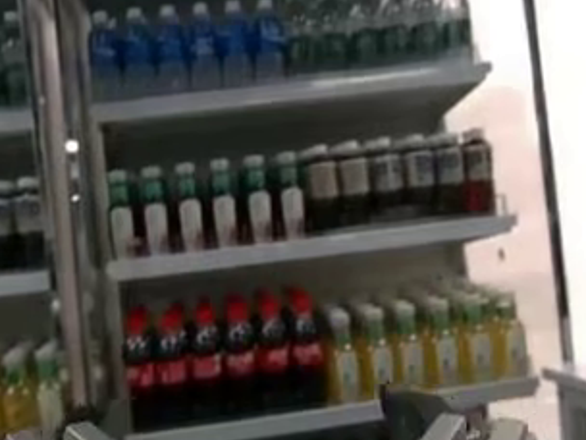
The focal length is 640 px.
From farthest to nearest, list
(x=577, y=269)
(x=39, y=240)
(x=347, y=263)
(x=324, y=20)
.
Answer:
(x=577, y=269) → (x=347, y=263) → (x=324, y=20) → (x=39, y=240)

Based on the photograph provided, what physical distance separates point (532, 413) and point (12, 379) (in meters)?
1.397

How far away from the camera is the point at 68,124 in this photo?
1216 millimetres

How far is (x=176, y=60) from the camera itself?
1.402m

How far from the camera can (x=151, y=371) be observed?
4.182 ft

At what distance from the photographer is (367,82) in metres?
1.413

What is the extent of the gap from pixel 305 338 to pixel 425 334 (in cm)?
25.6

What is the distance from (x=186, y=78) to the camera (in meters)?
1.415

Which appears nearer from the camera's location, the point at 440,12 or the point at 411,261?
the point at 440,12

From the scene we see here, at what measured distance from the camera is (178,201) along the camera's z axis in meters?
1.349

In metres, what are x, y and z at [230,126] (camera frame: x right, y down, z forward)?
(-0.157, -0.227, 1.585)

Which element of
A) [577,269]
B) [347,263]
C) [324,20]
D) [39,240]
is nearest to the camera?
[39,240]

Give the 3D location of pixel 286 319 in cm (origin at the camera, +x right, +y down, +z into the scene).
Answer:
(-1.7, 21.3, 136.1)

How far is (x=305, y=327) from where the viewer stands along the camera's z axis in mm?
1331

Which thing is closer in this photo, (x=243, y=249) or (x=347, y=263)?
(x=243, y=249)

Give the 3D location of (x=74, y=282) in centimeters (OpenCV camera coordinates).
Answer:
(-40.7, 11.6, 115.3)

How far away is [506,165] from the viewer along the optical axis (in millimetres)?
1870

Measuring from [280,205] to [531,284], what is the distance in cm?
86.1

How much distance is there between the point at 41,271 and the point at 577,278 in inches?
61.02

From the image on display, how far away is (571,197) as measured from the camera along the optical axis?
2.004m

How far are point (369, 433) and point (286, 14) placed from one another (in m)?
0.990

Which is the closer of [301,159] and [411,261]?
[301,159]

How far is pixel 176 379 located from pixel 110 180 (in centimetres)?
43.7
